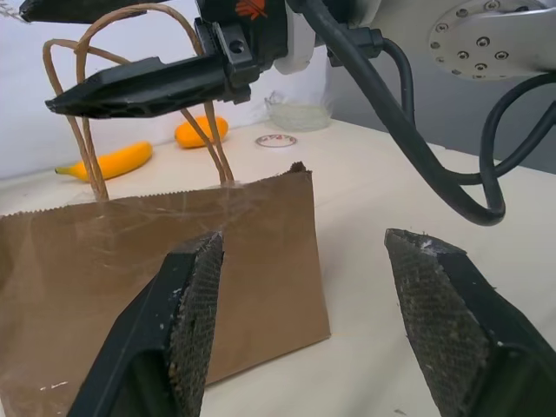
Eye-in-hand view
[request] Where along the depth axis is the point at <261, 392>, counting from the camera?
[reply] 22.7 cm.
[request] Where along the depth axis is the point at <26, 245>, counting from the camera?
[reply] 18.3 cm.
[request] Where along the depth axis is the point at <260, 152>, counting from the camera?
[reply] 63.0 cm.
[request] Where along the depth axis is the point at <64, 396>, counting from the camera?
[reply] 19.3 cm.
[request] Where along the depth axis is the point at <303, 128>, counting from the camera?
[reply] 74.1 cm.
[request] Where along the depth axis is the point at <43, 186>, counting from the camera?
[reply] 52.3 cm.
